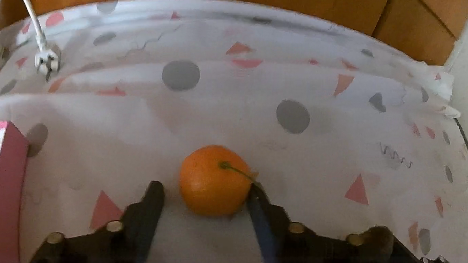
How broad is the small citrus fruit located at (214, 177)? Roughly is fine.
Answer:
~4 centimeters.
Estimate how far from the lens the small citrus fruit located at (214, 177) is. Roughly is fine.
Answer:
~10 centimeters.
